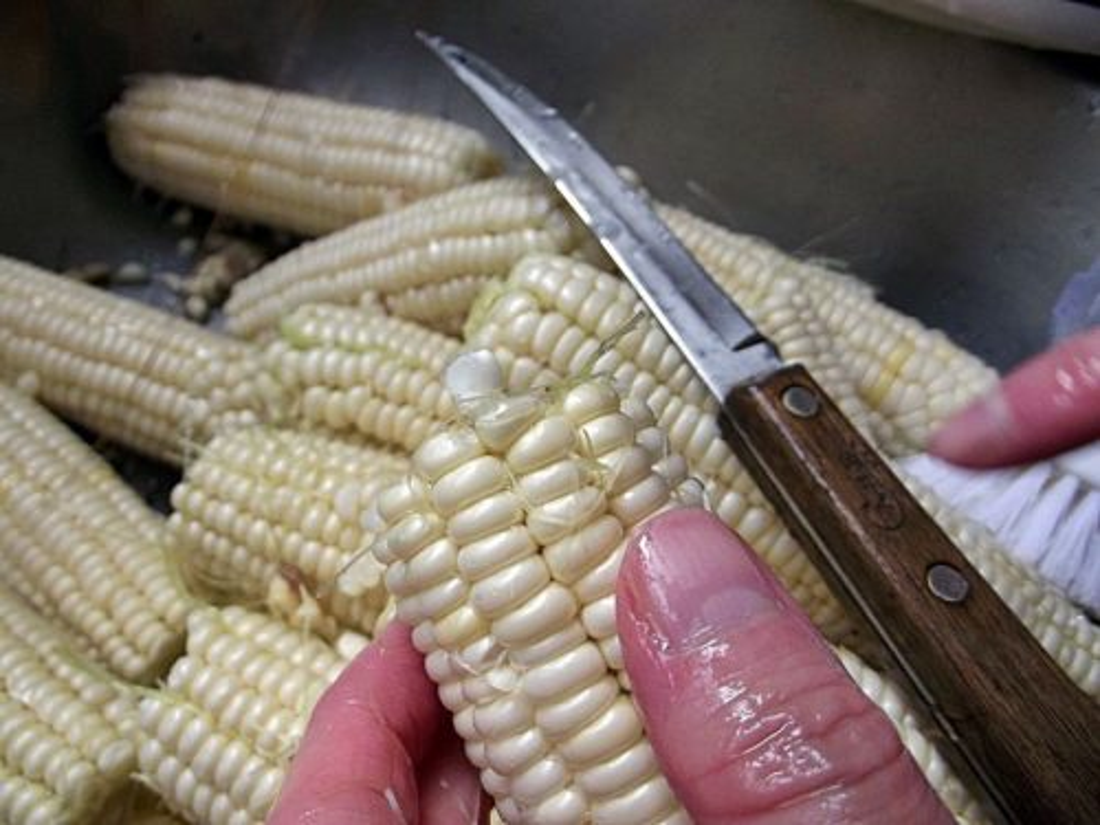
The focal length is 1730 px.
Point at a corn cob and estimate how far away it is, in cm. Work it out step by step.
Location: (284, 150)
Endpoints: (108, 133), (487, 172)
Span in the image = √((487 - 108)² + (172 - 133)²) = 381 px
Real span ≈ 15.5 cm
Depth = focal length × real span / span in the image = 1730 × 15.5 / 381 = 70.4 cm
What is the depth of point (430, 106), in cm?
72.0
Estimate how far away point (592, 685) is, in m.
0.40
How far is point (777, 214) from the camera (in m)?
0.66
